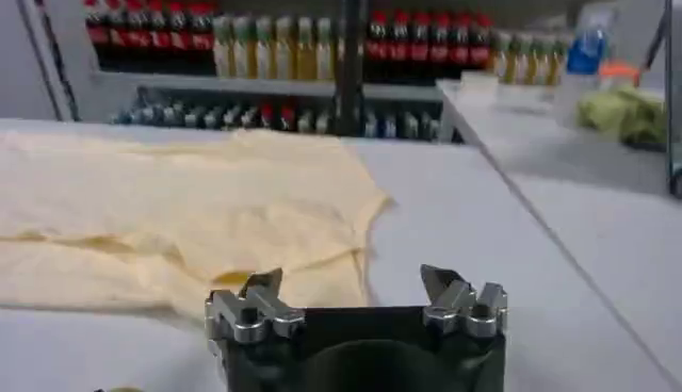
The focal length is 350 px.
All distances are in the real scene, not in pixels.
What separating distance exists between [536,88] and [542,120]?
0.375 metres

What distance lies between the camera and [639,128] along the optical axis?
2.141 ft

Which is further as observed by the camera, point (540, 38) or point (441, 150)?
point (540, 38)

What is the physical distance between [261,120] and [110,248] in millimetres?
1115

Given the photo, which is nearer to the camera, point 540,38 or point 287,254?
point 287,254

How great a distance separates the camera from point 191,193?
397 millimetres

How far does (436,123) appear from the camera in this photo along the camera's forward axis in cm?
134.8

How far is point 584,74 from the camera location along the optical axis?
0.737 metres

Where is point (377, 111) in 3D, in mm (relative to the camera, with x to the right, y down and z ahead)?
(136, -381, 1468)

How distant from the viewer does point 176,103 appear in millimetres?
1426

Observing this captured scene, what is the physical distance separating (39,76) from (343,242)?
235.5cm

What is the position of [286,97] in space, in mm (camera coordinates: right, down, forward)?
(-242, -433, 1448)

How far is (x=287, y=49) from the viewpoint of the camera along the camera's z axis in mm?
1231

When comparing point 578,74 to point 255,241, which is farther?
point 578,74

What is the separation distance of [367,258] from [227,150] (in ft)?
0.993

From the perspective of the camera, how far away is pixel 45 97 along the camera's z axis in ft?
6.317

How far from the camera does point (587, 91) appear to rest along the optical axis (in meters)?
0.738

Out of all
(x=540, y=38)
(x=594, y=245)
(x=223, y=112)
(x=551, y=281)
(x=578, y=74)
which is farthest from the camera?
(x=223, y=112)

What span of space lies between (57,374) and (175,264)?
4.14 inches

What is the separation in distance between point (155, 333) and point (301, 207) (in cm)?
19.0

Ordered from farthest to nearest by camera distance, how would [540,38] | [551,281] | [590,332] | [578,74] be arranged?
[540,38] > [578,74] > [551,281] > [590,332]

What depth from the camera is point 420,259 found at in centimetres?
31.7

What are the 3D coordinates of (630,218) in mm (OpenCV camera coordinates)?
(330, 18, 403)
